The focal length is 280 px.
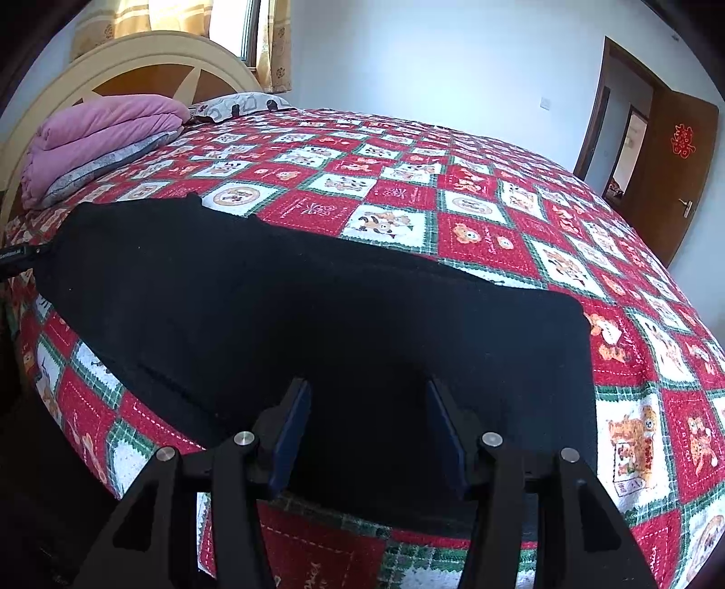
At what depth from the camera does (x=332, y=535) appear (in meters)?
0.093

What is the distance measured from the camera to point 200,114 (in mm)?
767

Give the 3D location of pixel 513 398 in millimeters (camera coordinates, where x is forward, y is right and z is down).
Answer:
(116, 71, 41)

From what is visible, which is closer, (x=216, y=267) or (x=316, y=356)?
(x=316, y=356)

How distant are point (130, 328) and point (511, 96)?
2.555 metres

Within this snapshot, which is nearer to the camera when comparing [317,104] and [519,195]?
[519,195]

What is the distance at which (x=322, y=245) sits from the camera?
18.8cm

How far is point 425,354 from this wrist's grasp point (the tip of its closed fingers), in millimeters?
32

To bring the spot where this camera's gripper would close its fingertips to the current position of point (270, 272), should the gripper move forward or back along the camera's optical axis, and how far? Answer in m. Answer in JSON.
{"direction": "forward", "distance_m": 0.031}

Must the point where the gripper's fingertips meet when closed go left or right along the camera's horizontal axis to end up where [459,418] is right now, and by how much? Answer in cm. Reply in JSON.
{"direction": "right", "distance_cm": 3.0}

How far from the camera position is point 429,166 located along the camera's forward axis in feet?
1.477

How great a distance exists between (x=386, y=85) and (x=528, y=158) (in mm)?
1493

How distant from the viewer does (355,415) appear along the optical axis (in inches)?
4.60

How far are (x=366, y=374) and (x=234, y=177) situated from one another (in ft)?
1.087

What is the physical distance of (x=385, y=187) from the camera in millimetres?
336

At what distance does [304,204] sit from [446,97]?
2222mm

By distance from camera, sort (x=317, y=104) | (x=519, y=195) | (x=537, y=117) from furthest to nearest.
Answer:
1. (x=317, y=104)
2. (x=537, y=117)
3. (x=519, y=195)

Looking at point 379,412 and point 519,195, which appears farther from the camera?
point 519,195

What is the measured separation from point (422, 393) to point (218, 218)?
0.205m

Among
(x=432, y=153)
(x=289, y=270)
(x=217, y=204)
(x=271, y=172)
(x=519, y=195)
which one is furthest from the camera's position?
(x=432, y=153)

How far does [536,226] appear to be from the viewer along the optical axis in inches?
11.99

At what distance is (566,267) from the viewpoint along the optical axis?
0.228m

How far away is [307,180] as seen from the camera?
0.330 metres

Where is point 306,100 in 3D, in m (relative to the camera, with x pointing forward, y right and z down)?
(1.868, -0.521, -1.846)

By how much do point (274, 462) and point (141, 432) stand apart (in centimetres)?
11.5

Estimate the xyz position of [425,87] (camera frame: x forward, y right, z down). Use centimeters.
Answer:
(163.2, 47.3, -178.1)

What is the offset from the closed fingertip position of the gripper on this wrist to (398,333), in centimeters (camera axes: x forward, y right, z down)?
(0.7, 1.5, -2.6)
